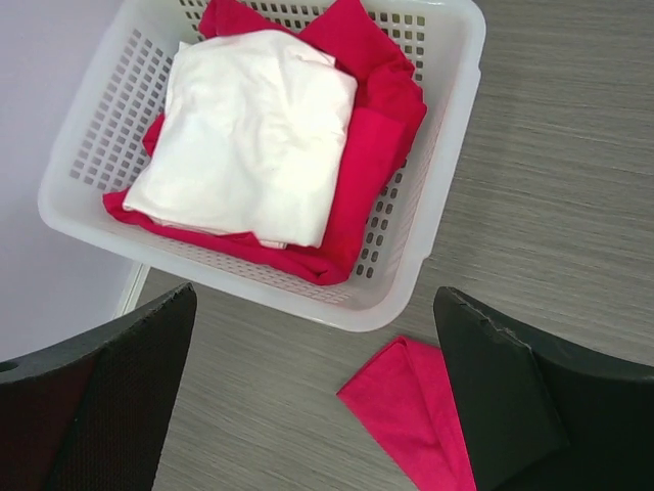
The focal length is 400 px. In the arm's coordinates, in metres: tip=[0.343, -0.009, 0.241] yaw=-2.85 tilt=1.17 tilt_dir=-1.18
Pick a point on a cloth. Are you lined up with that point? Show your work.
Cloth: at (401, 398)
Where the gripper would land if lowered vertically: (362, 325)
Offset right in the image ~ 0.017 m
Offset up in the image ~ -0.052 m
Image right, in the arm's axes = (cos(yaw), sin(yaw)) = (cos(-2.85), sin(-2.85)) = (-0.958, -0.287)
Image up, in the arm's axes = (-sin(yaw), cos(yaw)) = (0.287, -0.958)
Move = offset right * image right + offset up * image up = 0.017 * (-0.958, -0.287) + (-0.052) * (0.287, -0.958) = (-0.031, 0.045) m
Goal = tip + move = (0.343, -0.009) + (-0.031, 0.045) = (0.312, 0.036) m
Length of the move = sqrt((-0.031)**2 + 0.045**2) = 0.055 m
Lined up (within 0.02 m)? 0.055 >= 0.02, so no
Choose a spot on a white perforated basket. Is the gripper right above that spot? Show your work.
White perforated basket: at (98, 153)
Where the gripper would land if lowered vertically: (362, 325)
Offset right in the image ~ -0.261 m
Offset up in the image ~ 0.177 m
Image right, in the arm's axes = (cos(yaw), sin(yaw)) = (cos(-2.85), sin(-2.85)) = (-0.958, -0.287)
Image up, in the arm's axes = (-sin(yaw), cos(yaw)) = (0.287, -0.958)
Move = offset right * image right + offset up * image up = -0.261 * (-0.958, -0.287) + 0.177 * (0.287, -0.958) = (0.301, -0.095) m
Goal = tip + move = (0.343, -0.009) + (0.301, -0.095) = (0.644, -0.104) m
Length of the move = sqrt(0.301**2 + (-0.095)**2) = 0.316 m
Lined up (within 0.02 m)? 0.316 >= 0.02, so no
